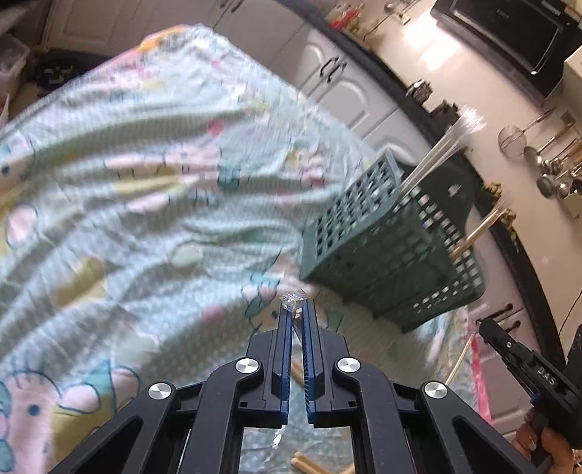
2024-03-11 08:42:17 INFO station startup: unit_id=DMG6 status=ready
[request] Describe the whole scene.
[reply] A black two-fingered gripper points over a table covered with a wrinkled, pastel cartoon-print cloth. A dark green container with small holes stands on the cloth, with long thin items sticking out of it. Behind the table are white cabinets, a dark countertop and metal utensils hanging on the wall.
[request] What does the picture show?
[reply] A black gripper reaches over a table with a wrinkled, cartoon-patterned cloth, with a dark green container and kitchen cabinets beyond it.
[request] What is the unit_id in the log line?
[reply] DMG6
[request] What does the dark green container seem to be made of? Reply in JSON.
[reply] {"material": "plastic"}
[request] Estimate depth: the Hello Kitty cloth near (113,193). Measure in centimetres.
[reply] It's roughly 17.0 centimeters from the lens.
